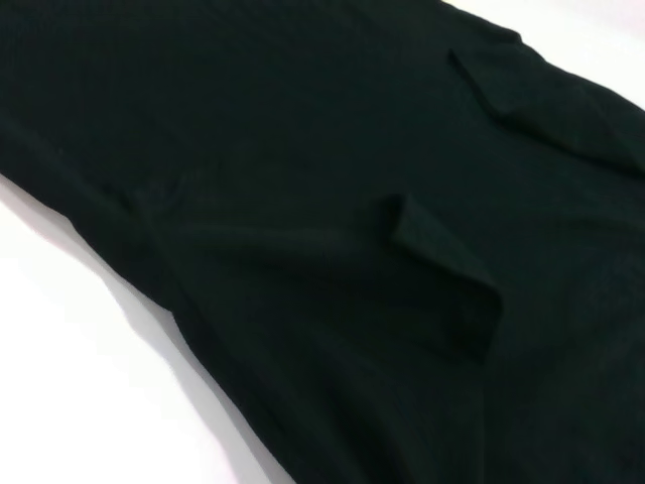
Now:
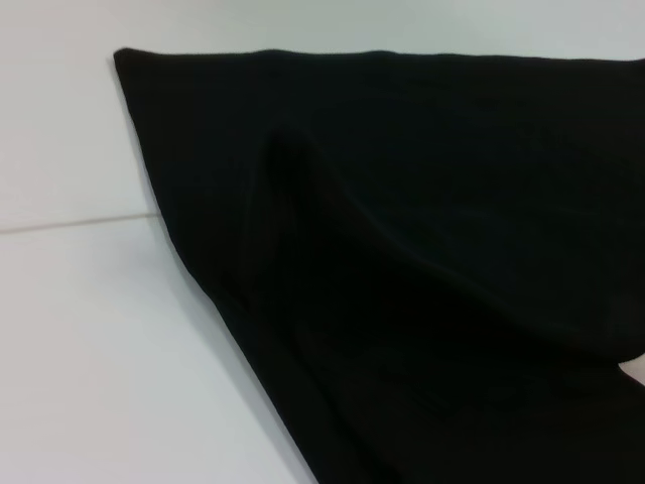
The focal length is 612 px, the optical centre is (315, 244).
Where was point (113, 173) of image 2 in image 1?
out of view
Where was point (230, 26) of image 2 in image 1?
out of view
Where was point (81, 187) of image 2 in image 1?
out of view
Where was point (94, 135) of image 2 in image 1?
out of view
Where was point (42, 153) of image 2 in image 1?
out of view
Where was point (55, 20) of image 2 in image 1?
out of view
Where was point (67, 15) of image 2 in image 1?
out of view
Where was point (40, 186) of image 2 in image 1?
out of view
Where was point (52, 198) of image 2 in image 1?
out of view
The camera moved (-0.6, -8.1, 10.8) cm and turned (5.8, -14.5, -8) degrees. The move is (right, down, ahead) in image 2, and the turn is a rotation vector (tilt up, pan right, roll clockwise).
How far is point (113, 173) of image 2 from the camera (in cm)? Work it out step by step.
Match in image 1: out of view, so can't triangulate
Estimated depth ≈ 32.6 cm
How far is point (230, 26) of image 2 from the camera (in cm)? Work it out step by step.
Match in image 1: out of view, so can't triangulate
Estimated depth ≈ 50.6 cm
